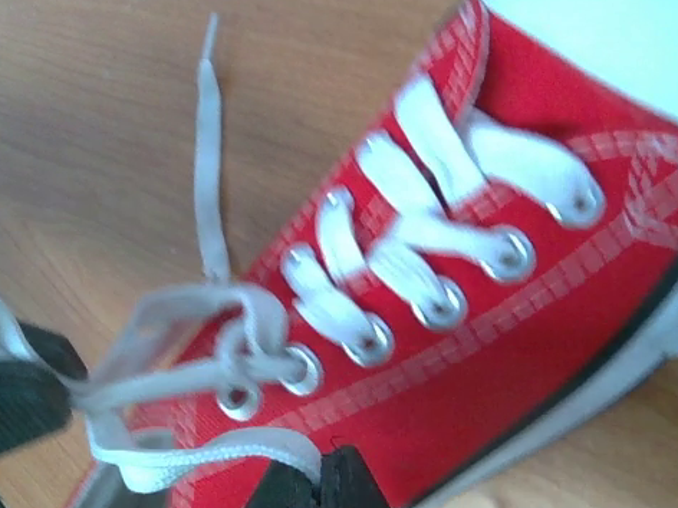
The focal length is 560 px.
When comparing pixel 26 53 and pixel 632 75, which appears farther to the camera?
pixel 26 53

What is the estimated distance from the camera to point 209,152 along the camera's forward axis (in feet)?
0.731

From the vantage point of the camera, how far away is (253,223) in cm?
20.6

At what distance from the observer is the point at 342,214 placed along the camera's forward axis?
12.6cm

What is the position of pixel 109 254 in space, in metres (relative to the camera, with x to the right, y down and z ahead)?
(-0.102, 0.000, 0.246)

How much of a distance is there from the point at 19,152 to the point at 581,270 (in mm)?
300

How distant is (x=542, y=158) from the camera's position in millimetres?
109

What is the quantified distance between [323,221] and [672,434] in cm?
9.4

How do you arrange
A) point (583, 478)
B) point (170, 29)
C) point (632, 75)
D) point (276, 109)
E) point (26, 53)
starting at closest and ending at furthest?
point (632, 75)
point (583, 478)
point (276, 109)
point (170, 29)
point (26, 53)

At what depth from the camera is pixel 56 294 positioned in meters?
0.262

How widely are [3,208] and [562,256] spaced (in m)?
0.299

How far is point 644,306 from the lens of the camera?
111 mm

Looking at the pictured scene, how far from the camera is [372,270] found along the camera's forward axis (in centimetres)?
11.8

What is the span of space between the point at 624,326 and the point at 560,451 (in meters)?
0.046

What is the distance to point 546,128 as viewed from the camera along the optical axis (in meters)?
0.114

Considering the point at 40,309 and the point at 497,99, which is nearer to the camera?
the point at 497,99

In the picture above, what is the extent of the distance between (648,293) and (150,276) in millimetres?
183

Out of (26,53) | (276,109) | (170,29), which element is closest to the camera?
(276,109)

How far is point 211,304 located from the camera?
0.124m

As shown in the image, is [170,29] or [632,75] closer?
[632,75]

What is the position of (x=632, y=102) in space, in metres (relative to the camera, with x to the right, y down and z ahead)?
(0.054, -0.028, 0.107)

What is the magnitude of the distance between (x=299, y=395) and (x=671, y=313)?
75mm

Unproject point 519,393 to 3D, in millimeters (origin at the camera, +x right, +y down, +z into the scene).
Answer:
(37, 29, 116)
